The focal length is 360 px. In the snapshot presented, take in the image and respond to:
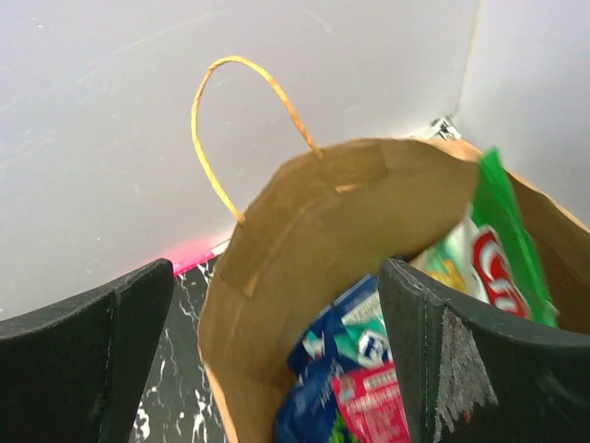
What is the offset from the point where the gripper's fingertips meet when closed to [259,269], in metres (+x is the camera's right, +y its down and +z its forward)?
(-0.019, 0.016, 0.124)

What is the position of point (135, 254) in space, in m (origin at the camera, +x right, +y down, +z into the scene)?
(-0.236, 0.043, 0.531)

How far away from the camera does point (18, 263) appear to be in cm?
46.1

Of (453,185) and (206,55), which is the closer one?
(453,185)

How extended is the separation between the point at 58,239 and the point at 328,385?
384mm

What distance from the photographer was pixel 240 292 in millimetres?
253

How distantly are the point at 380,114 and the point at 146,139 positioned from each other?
30.7 centimetres

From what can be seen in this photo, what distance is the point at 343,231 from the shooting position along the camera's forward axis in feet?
1.079

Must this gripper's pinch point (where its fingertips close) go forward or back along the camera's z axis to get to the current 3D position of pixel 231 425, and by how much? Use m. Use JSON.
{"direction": "forward", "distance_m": 0.033}

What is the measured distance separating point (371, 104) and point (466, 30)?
13.7 centimetres

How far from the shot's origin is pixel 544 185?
414mm

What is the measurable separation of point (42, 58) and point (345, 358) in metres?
0.353

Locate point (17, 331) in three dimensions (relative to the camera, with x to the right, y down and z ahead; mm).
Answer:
(-55, 21, 71)

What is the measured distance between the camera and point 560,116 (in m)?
0.351

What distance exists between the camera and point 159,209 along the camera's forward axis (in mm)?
480

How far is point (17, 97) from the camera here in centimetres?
30.7

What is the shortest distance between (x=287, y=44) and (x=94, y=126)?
20.8 centimetres

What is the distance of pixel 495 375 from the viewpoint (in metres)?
0.069

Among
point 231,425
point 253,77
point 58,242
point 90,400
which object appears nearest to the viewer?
point 90,400

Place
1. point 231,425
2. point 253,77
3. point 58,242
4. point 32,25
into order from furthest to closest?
point 58,242 > point 253,77 > point 32,25 > point 231,425

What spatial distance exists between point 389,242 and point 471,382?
0.295 metres

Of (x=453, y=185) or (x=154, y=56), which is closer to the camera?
(x=453, y=185)

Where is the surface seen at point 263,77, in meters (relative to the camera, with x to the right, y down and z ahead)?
(-0.034, -0.156, 0.383)

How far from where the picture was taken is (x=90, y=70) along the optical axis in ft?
1.025

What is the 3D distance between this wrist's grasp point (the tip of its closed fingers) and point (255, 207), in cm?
10.0

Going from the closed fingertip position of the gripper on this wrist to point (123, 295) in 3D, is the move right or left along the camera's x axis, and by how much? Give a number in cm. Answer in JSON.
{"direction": "left", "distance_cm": 4.1}

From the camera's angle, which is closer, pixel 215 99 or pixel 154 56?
pixel 154 56
